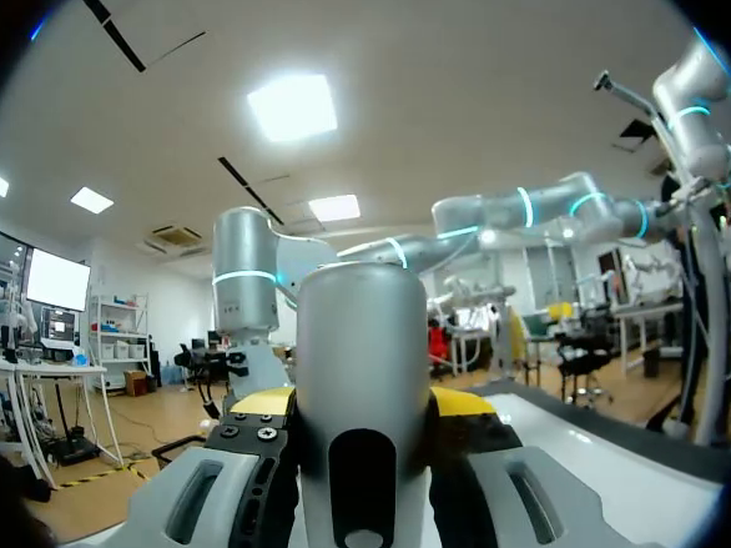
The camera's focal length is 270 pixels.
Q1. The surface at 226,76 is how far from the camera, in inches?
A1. 50

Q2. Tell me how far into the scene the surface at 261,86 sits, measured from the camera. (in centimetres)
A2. 145

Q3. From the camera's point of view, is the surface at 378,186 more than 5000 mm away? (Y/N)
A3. N

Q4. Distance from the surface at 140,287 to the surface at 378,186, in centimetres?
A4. 453

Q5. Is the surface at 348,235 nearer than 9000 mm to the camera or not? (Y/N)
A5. Y

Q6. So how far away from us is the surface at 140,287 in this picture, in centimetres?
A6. 356

